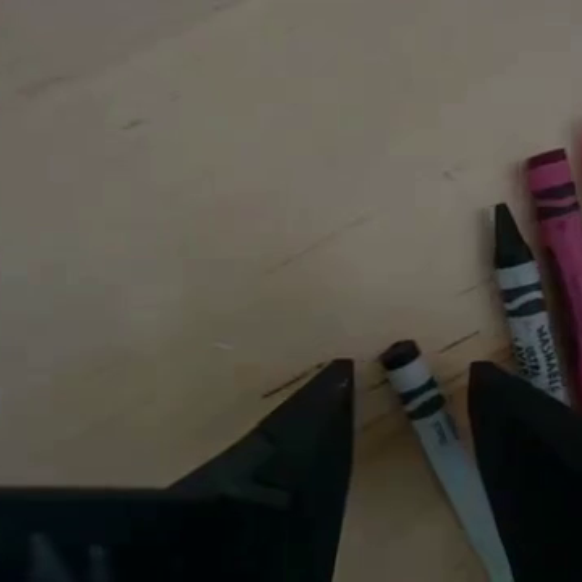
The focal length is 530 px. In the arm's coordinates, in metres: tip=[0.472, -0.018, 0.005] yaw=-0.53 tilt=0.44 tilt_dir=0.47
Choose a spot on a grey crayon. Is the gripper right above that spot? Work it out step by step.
Grey crayon: at (432, 437)
Where the gripper would land: (415, 387)
Error right in the picture ≈ 0.003 m
Error up in the picture ≈ -0.011 m
Picture right, in the arm's axes = (cos(yaw), sin(yaw)) = (cos(-0.53), sin(-0.53)) = (0.863, -0.506)
Picture up, in the arm's axes = (-sin(yaw), cos(yaw)) = (0.506, 0.863)
Move = error right · picture right + error up · picture up = 0.003 · (0.863, -0.506) + (-0.011) · (0.506, 0.863) = (-0.003, -0.011) m
New position = tip + move = (0.472, -0.018) + (-0.003, -0.011) = (0.469, -0.029) m
Length of the move = √((-0.003)² + (-0.011)²) = 0.011 m
Lined up (within 0.02 m)? 0.011 < 0.02, so yes
